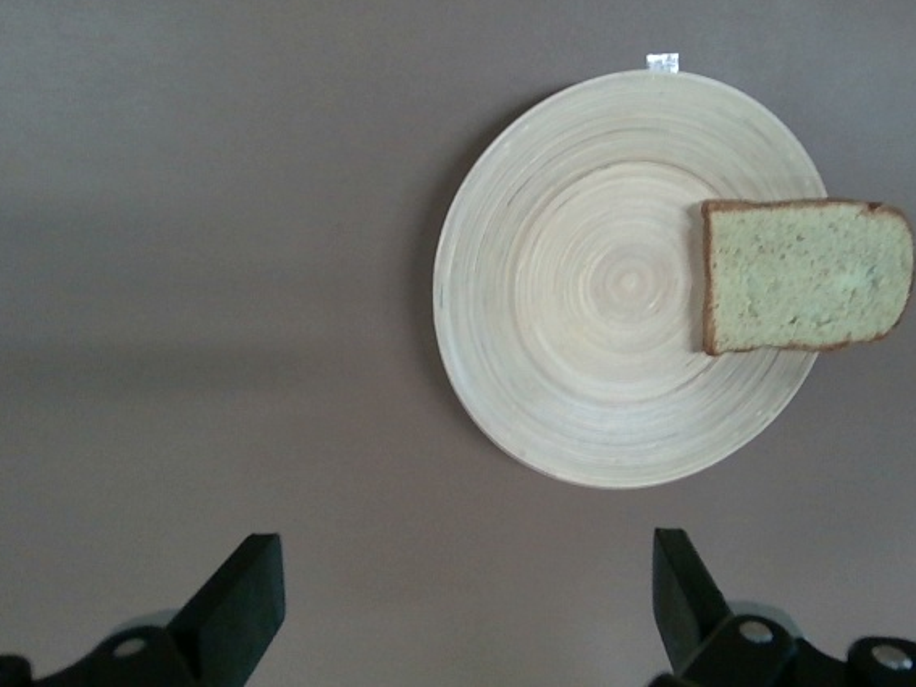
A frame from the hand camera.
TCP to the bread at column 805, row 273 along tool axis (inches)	11.5
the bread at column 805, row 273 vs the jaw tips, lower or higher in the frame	higher
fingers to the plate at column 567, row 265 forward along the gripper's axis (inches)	12.0
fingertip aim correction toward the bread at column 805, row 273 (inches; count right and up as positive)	(8.7, 2.4)
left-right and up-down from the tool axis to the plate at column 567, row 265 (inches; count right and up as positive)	(2.0, 2.6)
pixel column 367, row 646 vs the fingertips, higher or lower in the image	lower
